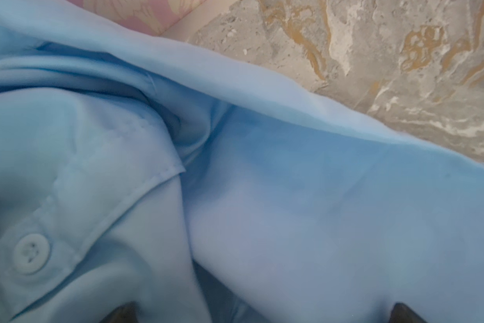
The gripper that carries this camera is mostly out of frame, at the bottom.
* **left or right from the jaws to the cloth at (132,158):** left
* **forward gap from the jaw tips along the approach axis to the cloth at (132,158) (mm):** 23
* **the cloth at (132,158) offset above or below gripper aim (wrist camera) (mm; positive means down):** -49
